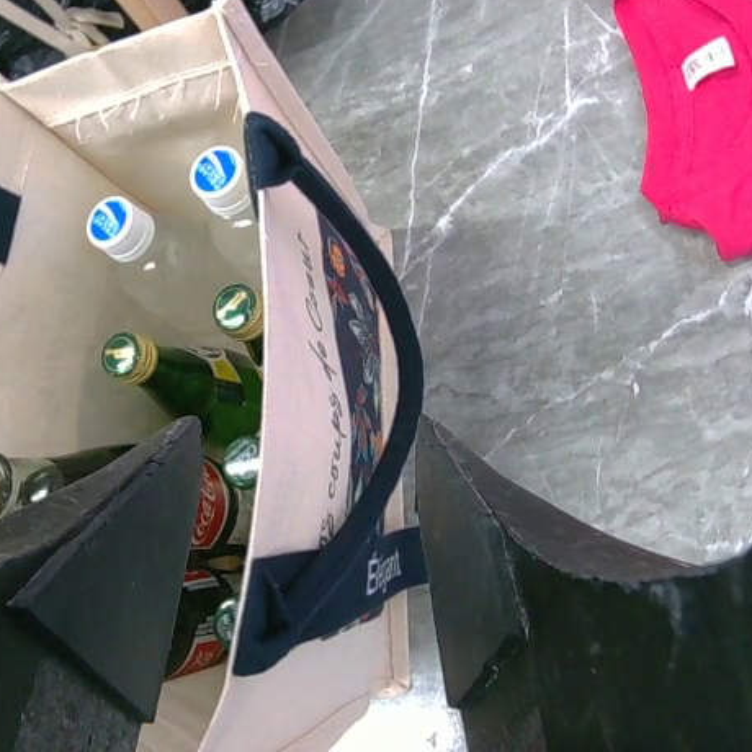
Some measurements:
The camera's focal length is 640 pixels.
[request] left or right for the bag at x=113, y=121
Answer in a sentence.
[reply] To line up with the bag at x=113, y=121, the gripper must shift left.
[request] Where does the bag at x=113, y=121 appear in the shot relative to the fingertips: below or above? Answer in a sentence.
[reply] In the shot, the bag at x=113, y=121 is above the fingertips.
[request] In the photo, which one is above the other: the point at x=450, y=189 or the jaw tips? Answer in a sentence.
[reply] In the photo, the point at x=450, y=189 is above the jaw tips.
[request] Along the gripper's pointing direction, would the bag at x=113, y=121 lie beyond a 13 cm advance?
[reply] Yes.
